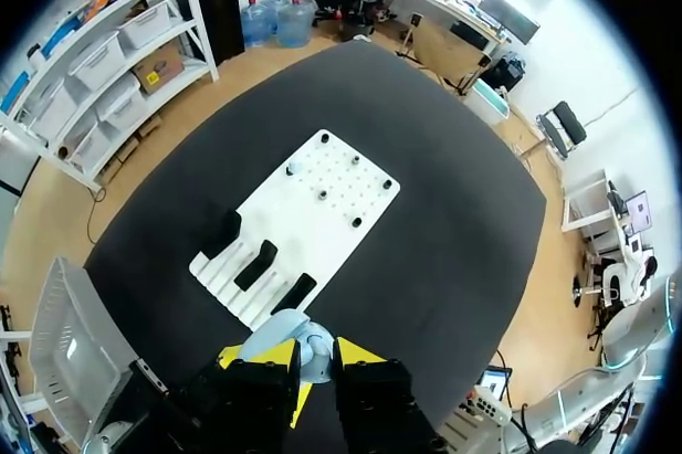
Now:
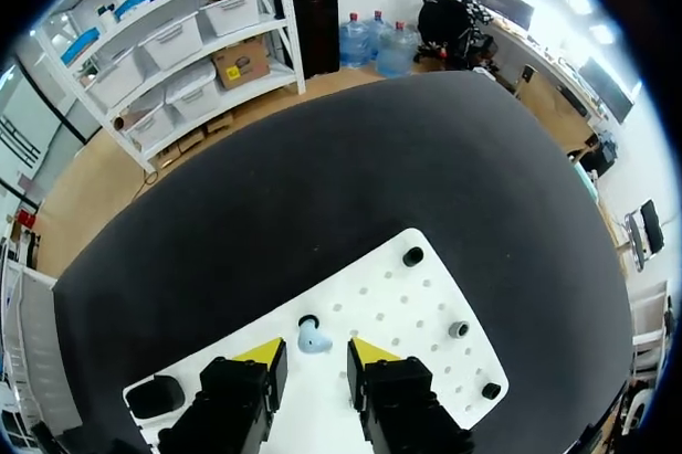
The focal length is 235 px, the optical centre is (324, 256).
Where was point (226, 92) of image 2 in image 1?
[149, 96]
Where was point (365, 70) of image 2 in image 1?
[268, 45]
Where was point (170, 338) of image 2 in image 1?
[219, 212]
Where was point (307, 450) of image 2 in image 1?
[309, 230]
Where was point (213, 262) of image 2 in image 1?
[234, 167]
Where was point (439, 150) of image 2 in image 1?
[330, 96]
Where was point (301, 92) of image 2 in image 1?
[215, 79]
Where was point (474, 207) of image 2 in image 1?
[352, 116]
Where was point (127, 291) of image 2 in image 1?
[177, 206]
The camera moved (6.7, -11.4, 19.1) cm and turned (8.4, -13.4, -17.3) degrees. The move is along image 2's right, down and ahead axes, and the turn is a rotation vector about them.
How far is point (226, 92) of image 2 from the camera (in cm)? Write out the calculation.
Match in image 1: (149, 96)
Lens distortion: too large to triangulate
Depth by eye: about 112.1 cm
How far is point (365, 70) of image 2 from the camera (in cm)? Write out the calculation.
Match in image 1: (268, 45)
Lens distortion: too large to triangulate
Depth by eye: about 137.3 cm
